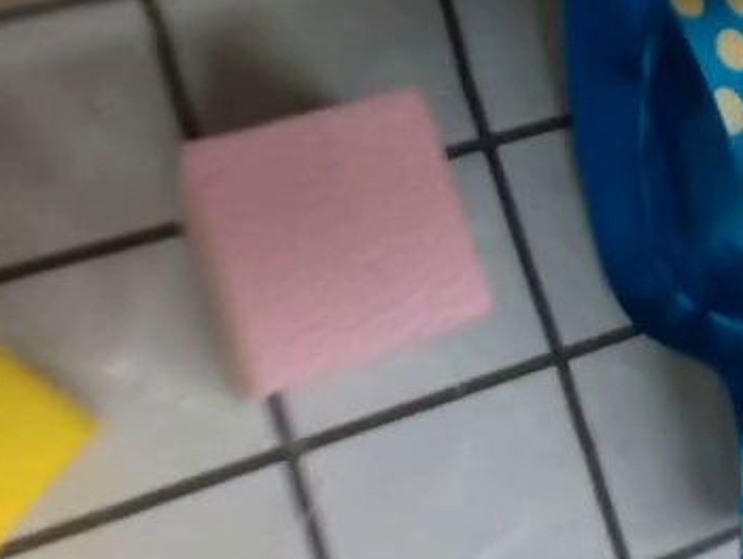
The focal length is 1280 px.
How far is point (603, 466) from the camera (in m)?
0.22
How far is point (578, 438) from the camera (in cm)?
22.3
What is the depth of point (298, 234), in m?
0.18
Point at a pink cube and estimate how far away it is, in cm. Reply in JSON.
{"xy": [325, 215], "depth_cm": 18.2}
